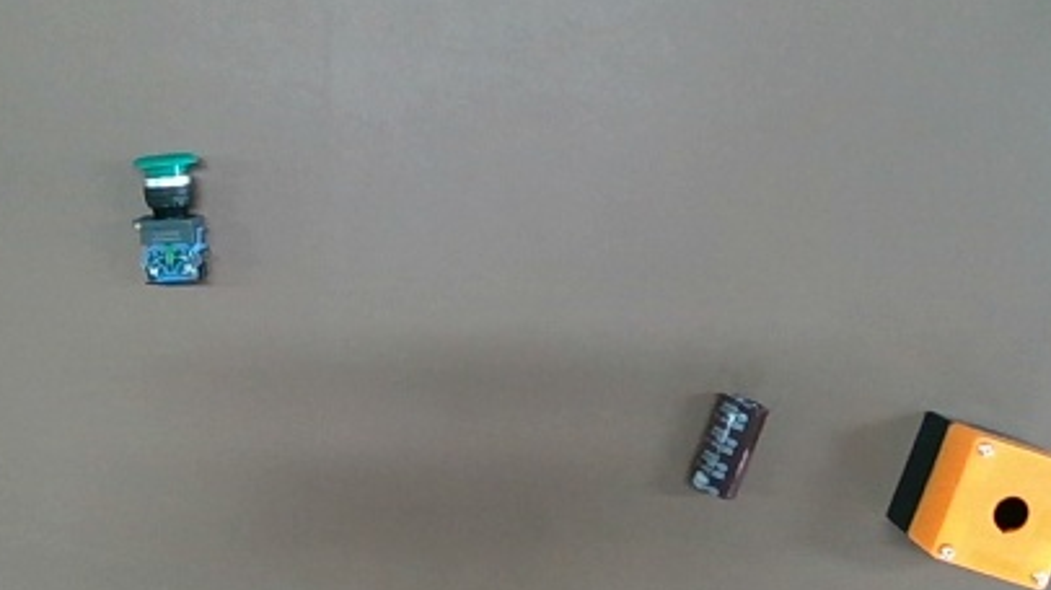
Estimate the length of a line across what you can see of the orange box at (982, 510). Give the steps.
True span: about 8.1 cm
Edge pixels: (962, 565), (1011, 437)
Span in pixels = sqrt((1011 - 962)^2 + (565 - 437)^2) = 137 px
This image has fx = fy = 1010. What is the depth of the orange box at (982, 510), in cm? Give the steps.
Distance from the camera = focal length * true span / span in pixels = 1010 * 8.1 / 137 = 59.7 cm
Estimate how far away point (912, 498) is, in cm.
63.0
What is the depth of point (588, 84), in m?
0.618
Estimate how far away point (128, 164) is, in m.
0.633
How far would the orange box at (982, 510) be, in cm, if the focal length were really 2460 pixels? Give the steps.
Distance from the camera = focal length * true span / span in pixels = 2460 * 8.1 / 137 = 145.4 cm
